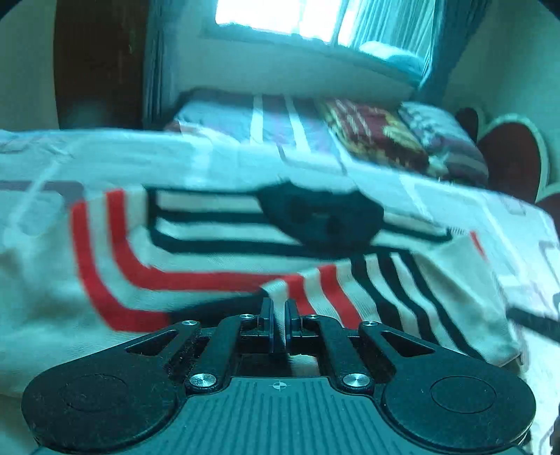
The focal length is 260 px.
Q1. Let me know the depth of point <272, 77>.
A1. about 1.47 m

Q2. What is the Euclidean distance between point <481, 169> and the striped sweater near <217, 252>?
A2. about 1.59 m

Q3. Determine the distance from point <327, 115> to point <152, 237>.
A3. about 1.43 m

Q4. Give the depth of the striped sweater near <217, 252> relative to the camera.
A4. about 0.22 m

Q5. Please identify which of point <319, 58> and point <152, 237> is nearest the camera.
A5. point <152, 237>

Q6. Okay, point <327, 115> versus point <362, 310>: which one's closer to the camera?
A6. point <362, 310>

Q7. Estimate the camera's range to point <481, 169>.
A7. about 1.15 m

